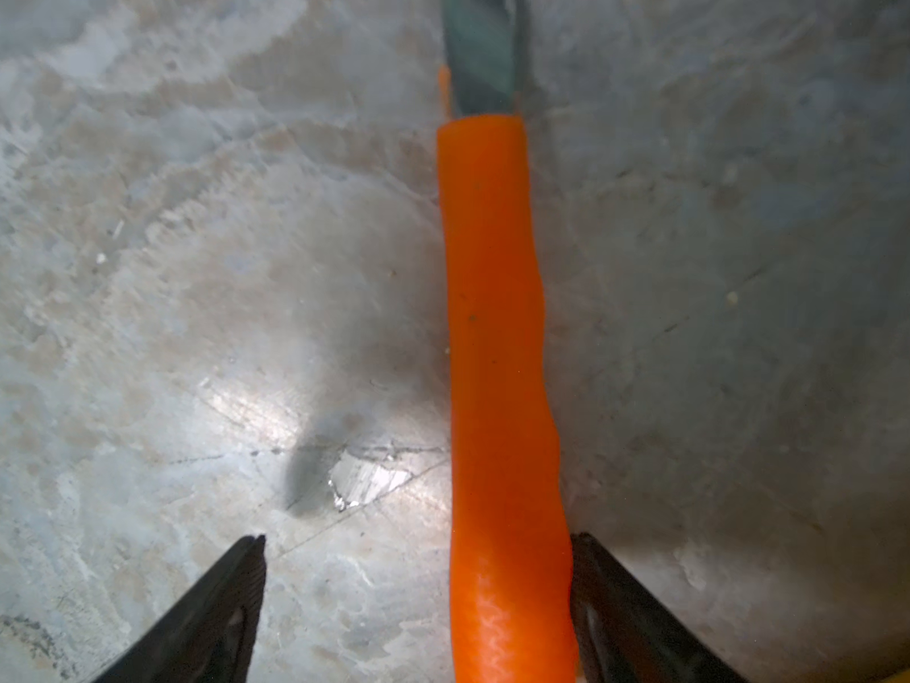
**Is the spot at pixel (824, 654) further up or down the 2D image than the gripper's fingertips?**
Down

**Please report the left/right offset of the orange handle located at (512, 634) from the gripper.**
Right 0.021 meters

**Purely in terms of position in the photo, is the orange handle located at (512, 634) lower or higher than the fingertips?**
Lower

